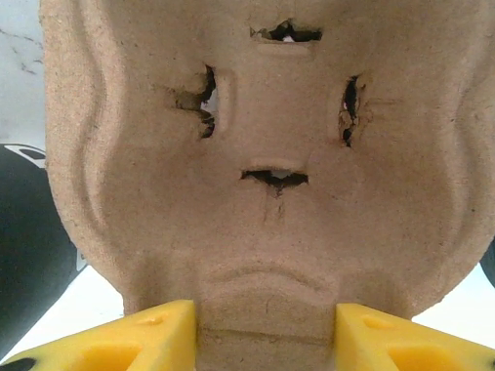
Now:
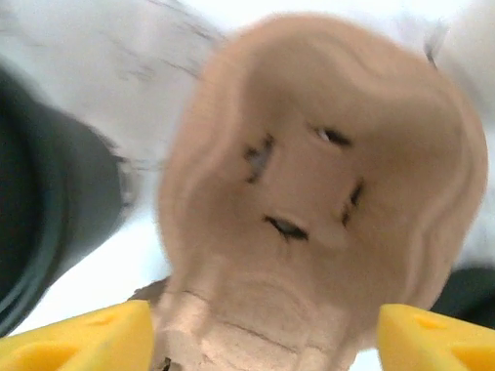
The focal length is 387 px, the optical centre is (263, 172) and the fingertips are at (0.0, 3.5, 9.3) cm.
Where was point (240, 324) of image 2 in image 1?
[235, 334]
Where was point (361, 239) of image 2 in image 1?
[375, 157]
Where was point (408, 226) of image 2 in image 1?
[431, 118]
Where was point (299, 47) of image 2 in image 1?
out of view
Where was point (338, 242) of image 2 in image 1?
[347, 171]
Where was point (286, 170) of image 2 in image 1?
[244, 102]
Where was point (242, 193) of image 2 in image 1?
[202, 154]
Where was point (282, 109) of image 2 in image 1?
[206, 23]
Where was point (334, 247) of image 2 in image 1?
[344, 180]
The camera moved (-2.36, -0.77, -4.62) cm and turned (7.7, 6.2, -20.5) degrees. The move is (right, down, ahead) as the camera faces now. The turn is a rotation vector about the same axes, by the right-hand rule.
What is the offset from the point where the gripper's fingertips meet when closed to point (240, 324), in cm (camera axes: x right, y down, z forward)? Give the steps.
Match in image 1: (235, 334)
Lens distortion: small
With the camera's turn undone = (235, 334) rotated by (-7.7, -6.2, 20.5) degrees = (120, 372)
Shift in x = 120 - 240 = -120 px
Pixels from centre = 120 - 263 = -143 px
Depth = (focal length * move right - pixels from centre * move ahead) / shift = (387 * (-2.36) - (-143) * (-4.62)) / (-120) = (-913.32 - 660.66) / (-120) = -1573.98 / (-120) = 13.1 cm
Right of the camera = (x - centre x) * depth / focal length = (240 - 263) * 13.1 / 387 = -0.8 cm
Down from the camera = (y - centre y) * depth / focal length = (324 - 172) * 13.1 / 387 = 5.1 cm
Offset = (right, down, depth) - fingertips = (-0.8, 5.1, 13.1) - (0.0, 3.5, 9.3) = (-0.8, 1.6, 3.8) cm
Between the fingers? no
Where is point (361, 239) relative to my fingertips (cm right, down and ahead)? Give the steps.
Match in image 1: (375, 157)
Lens distortion: small
With the camera's turn undone = (375, 157) rotated by (-7.7, -6.2, 20.5) degrees = (322, 240)
Shift in x = 322 - 361 = -39 px
Pixels from centre = 322 - 263 = 59 px
Depth = (focal length * move right - pixels from centre * move ahead) / shift = (387 * (-2.36) - 59 * (-4.62)) / (-39) = (-913.32 - (-272.58)) / (-39) = -640.74 / (-39) = 16.4 cm
Right of the camera = (x - centre x) * depth / focal length = (361 - 263) * 16.4 / 387 = 4.2 cm
Down from the camera = (y - centre y) * depth / focal length = (239 - 172) * 16.4 / 387 = 2.8 cm
Offset = (right, down, depth) - fingertips = (4.2, 2.8, 16.4) - (0.0, 3.5, 9.3) = (4.2, -0.7, 7.1) cm
Between the fingers? no
